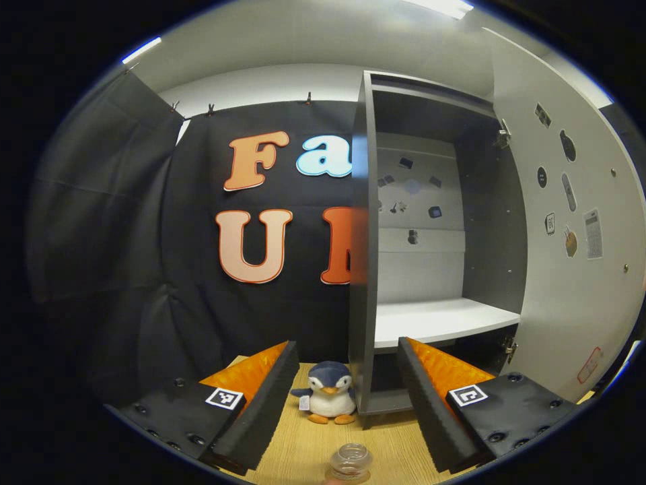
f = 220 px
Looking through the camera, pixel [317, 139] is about 78 centimetres away.
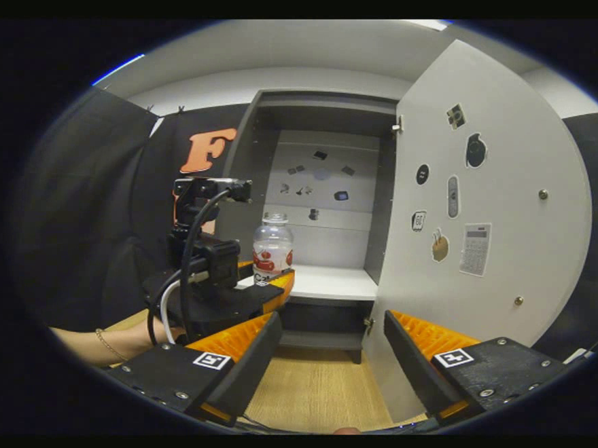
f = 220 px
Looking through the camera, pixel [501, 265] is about 11 centimetres away.
